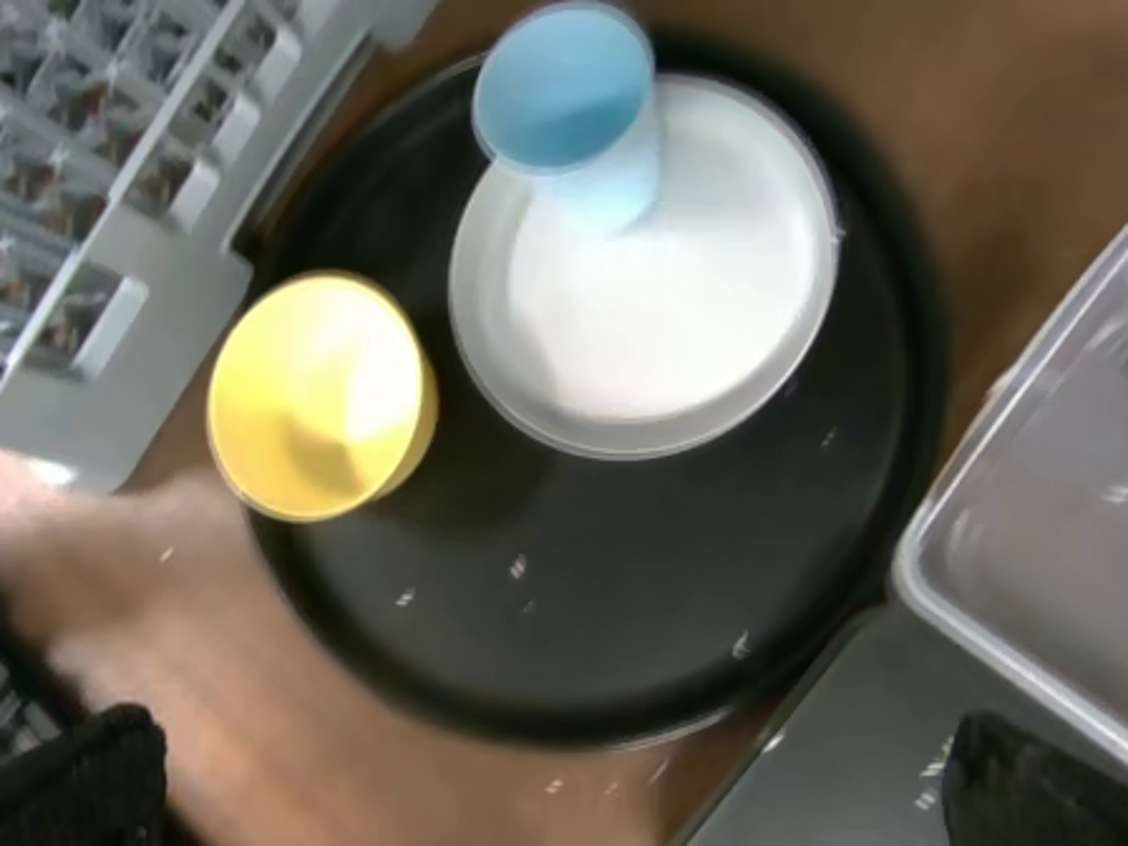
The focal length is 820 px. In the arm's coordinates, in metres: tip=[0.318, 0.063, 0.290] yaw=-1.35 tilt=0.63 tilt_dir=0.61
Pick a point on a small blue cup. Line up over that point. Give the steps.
Small blue cup: pixel (565, 114)
Spot straight below the gripper: (723, 620)
Gap right in the image ≈ -0.060 m
Gap up in the image ≈ 0.229 m
Image right, in the arm's axes = (cos(yaw), sin(yaw)) = (cos(-1.35), sin(-1.35)) = (0.219, -0.976)
Image up, in the arm's axes = (-sin(yaw), cos(yaw)) = (0.976, 0.219)
Move = gap right × image right + gap up × image up = -0.060 × (0.219, -0.976) + 0.229 × (0.976, 0.219) = (0.210, 0.109) m
Target = tip + move = (0.318, 0.063) + (0.210, 0.109) = (0.528, 0.172) m
Distance to move = √(0.210² + 0.109²) = 0.237 m
Lined up already (within 0.02 m)? 0.237 ≥ 0.02, so no
